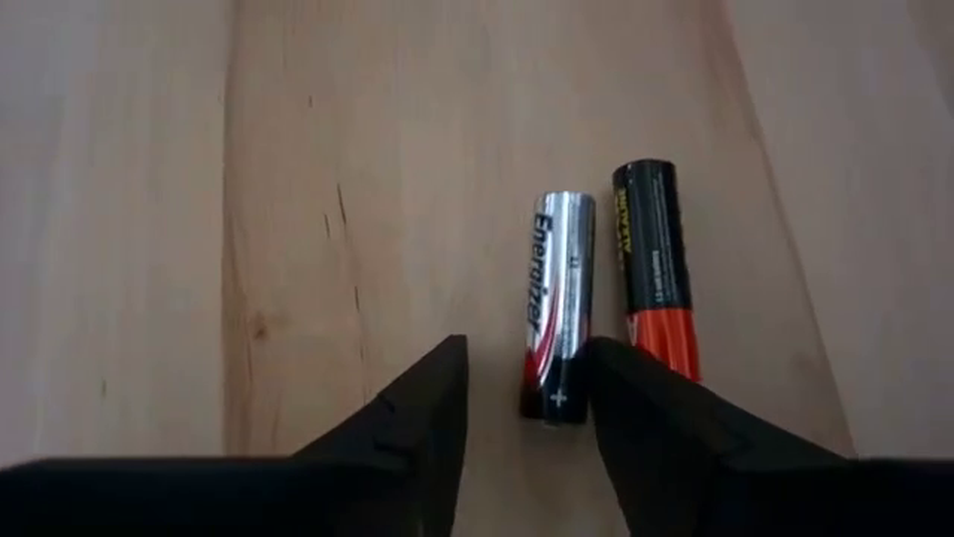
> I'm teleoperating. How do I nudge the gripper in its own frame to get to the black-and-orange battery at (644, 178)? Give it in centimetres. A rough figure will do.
right 3 / up 4 / forward 1
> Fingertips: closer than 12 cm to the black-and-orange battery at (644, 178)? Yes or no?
Yes
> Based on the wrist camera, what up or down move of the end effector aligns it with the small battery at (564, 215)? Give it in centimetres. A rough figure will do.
up 3
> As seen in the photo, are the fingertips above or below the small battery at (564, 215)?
Below
